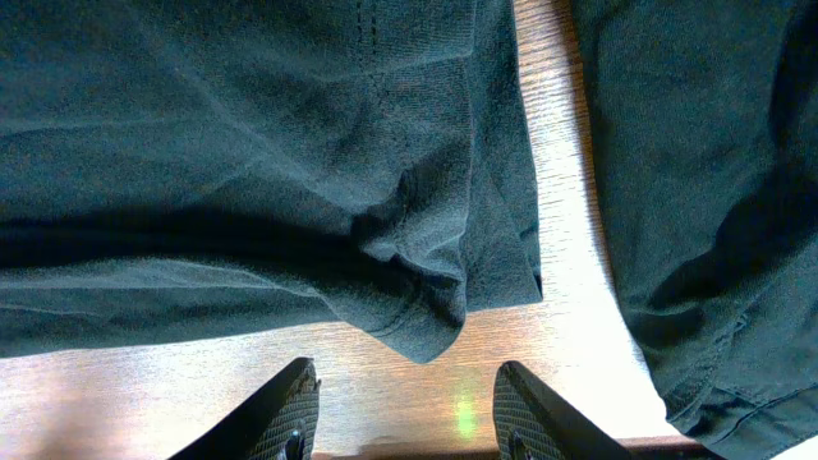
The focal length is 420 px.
(1) Where is the dark garment located at (x=197, y=133) left-right relative to the gripper fingers, and how far? Round it. Tell me briefly.
Solution: 3 in left or so.
